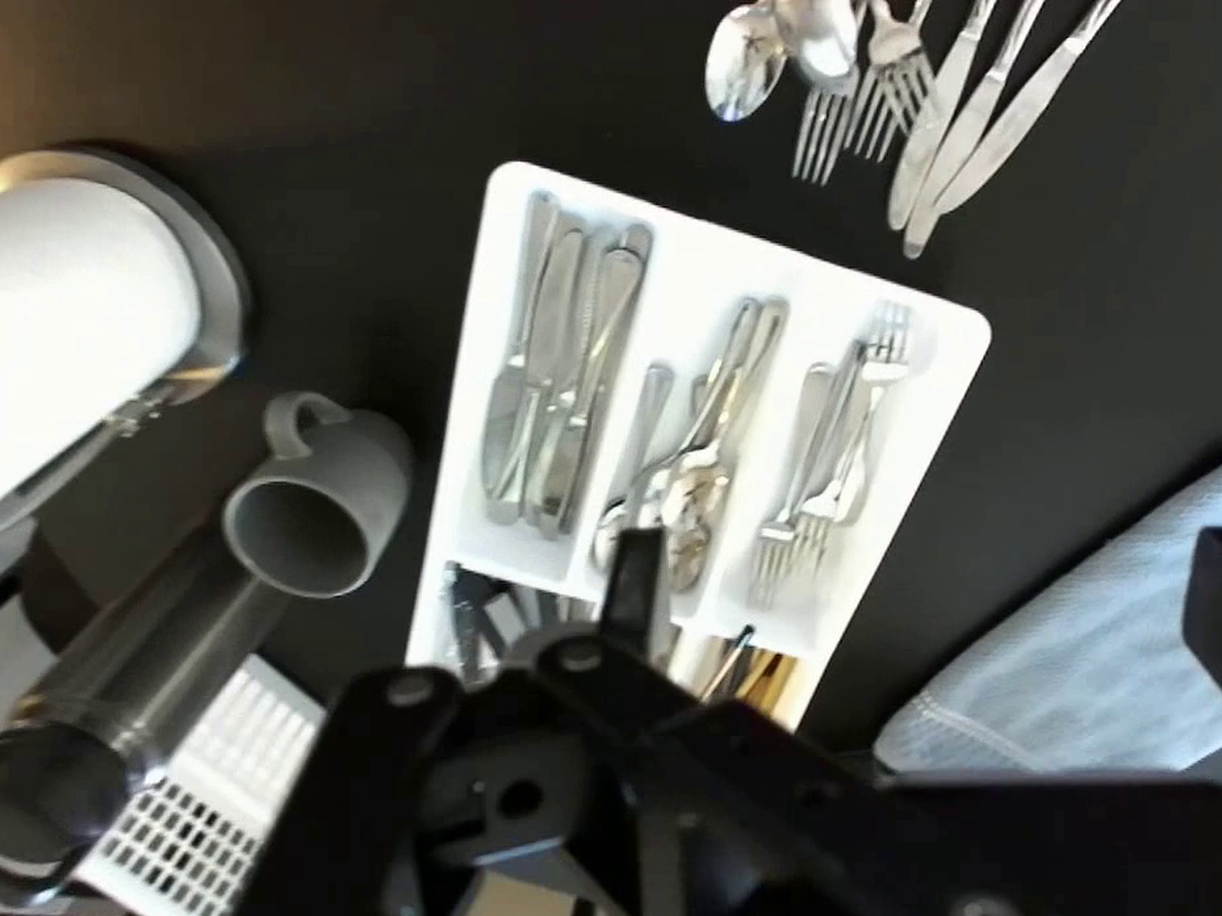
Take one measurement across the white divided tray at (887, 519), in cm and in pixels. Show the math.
Real size ≈ 29.1 cm
Opposite edges: (448, 405), (888, 547)
Size in the image = √((888 - 448)² + (547 - 405)²) = 462 px
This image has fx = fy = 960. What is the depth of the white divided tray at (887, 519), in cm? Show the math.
Depth = focal length × real size / size in the image = 960 × 29.1 / 462 = 60.5 cm
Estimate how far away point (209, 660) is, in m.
0.607
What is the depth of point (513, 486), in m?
0.661
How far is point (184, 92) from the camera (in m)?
0.546
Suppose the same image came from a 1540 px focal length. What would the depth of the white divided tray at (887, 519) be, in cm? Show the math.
Depth = focal length × real size / size in the image = 1540 × 29.1 / 462 = 97.0 cm
